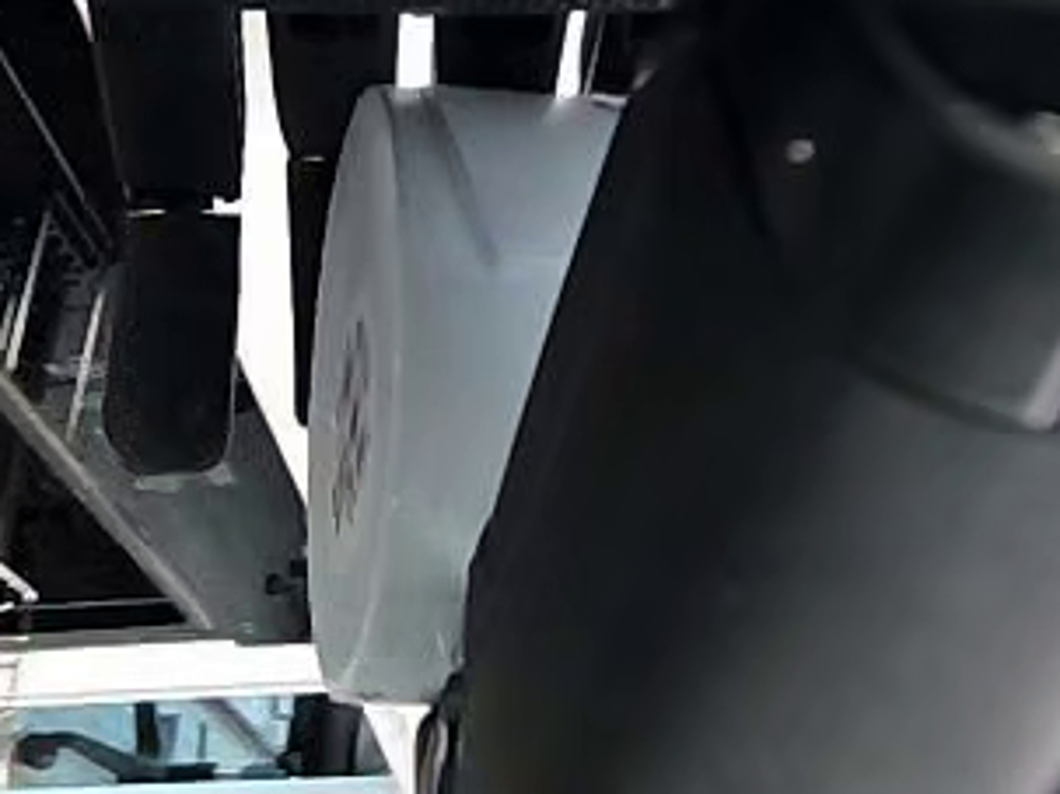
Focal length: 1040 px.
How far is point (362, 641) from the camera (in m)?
0.099
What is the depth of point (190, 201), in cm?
15.1
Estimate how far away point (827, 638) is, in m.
0.051
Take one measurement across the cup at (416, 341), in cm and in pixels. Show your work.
Physical size ≈ 6.4 cm
Edges: (322, 657), (492, 91)
Apparent size = √((492 − 322)² + (657 − 91)²) = 591 px
